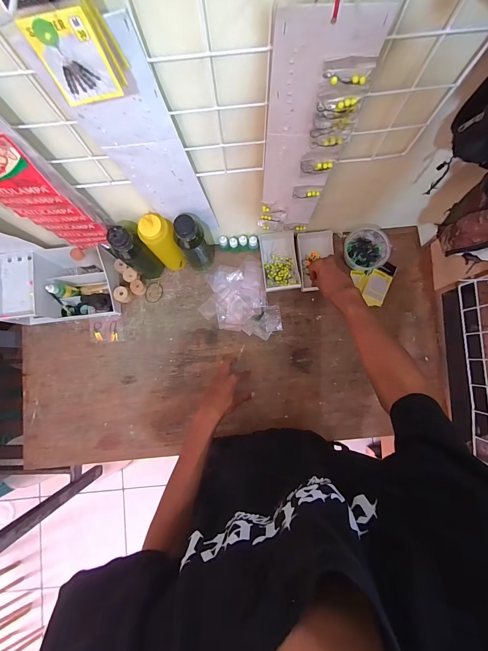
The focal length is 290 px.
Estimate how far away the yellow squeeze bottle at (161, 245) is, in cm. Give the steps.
Edge pixels: (142, 216), (186, 264)
True size: about 14.0 cm
Size in pixels = sqrt((186 - 142)^2 + (264 - 216)^2) = 65 px
Distance from the camera = focal length * true size / size in pixels = 290 * 14.0 / 65 = 62.5 cm
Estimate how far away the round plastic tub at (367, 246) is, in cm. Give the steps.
Edge pixels: (343, 249), (390, 249)
True size: about 11.1 cm
Size in pixels = 390 - 343 = 47 px
Distance from the camera = focal length * true size / size in pixels = 290 * 11.1 / 47 = 68.5 cm
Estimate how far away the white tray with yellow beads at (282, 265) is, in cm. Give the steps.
Edge pixels: (275, 231), (283, 290)
True size: about 14.2 cm
Size in pixels = sqrt((283 - 275)^2 + (290 - 231)^2) = 60 px
Distance from the camera = focal length * true size / size in pixels = 290 * 14.2 / 60 = 68.6 cm
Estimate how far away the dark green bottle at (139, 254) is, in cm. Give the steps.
Edge pixels: (112, 225), (153, 279)
True size: about 14.6 cm
Size in pixels = sqrt((153 - 112)^2 + (279 - 225)^2) = 68 px
Distance from the camera = focal length * true size / size in pixels = 290 * 14.6 / 68 = 62.3 cm
